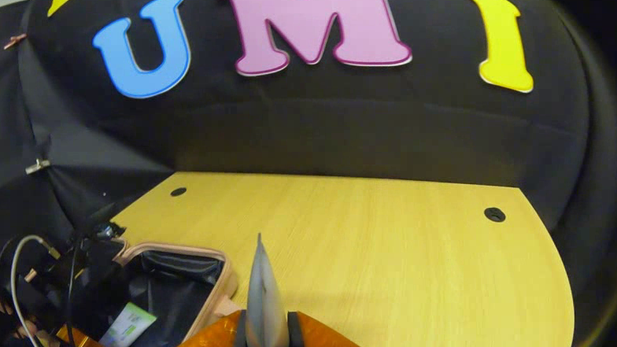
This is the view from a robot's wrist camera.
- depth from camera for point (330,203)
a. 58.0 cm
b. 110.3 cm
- a
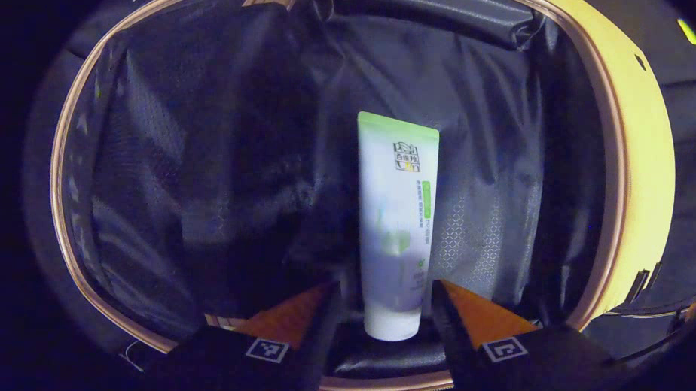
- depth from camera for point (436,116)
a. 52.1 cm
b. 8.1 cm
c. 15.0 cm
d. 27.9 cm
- c
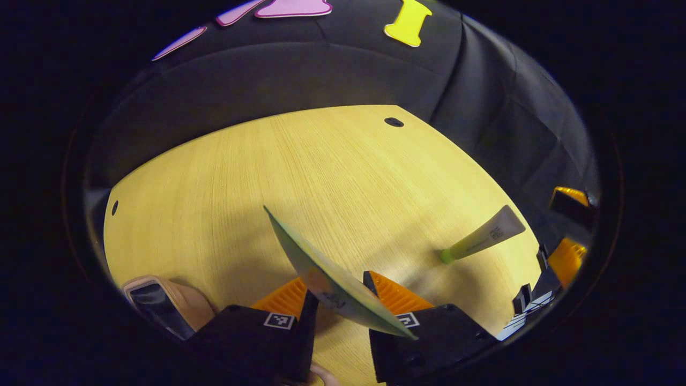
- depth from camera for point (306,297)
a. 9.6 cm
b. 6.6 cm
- a
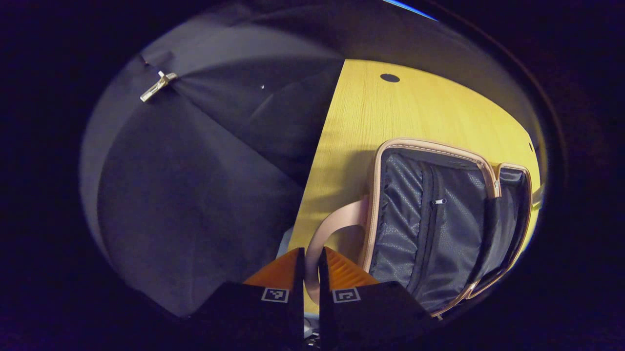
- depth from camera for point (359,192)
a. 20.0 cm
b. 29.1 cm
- a
